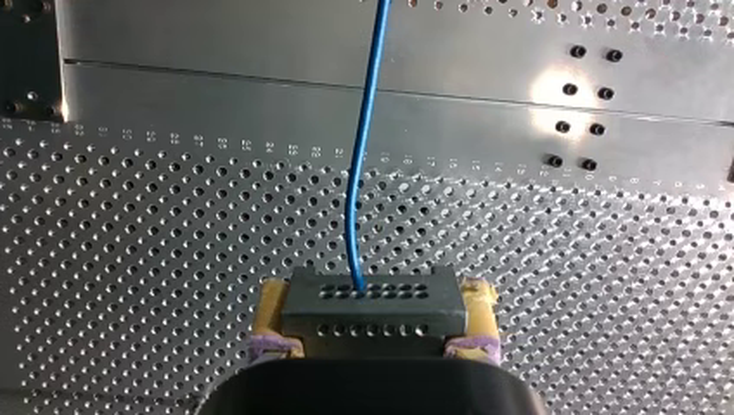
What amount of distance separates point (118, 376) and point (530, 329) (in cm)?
40.6

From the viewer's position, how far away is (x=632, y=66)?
434 millimetres

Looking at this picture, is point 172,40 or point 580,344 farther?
point 580,344

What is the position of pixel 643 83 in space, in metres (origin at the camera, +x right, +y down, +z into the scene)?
(0.230, -0.116, 0.439)

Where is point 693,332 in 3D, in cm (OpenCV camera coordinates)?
(31.9, 10.9, 51.5)

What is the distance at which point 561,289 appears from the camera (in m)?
0.497

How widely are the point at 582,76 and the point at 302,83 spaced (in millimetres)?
234

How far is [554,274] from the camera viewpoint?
0.494 meters

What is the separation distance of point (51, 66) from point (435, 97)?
0.314m

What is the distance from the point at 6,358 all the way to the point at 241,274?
251 mm

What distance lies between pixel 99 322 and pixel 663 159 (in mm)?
537

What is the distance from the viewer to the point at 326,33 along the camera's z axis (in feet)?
1.382

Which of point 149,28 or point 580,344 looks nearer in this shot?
point 149,28

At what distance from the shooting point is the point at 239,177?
0.456m

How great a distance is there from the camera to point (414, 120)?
44.4cm

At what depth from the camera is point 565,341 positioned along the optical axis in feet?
1.688

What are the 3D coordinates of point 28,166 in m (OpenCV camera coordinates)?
(-0.293, -0.048, 0.449)

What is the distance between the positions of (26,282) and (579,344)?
1.735 feet

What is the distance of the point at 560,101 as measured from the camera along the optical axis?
1.450 ft

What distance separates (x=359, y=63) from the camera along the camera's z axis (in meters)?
0.429
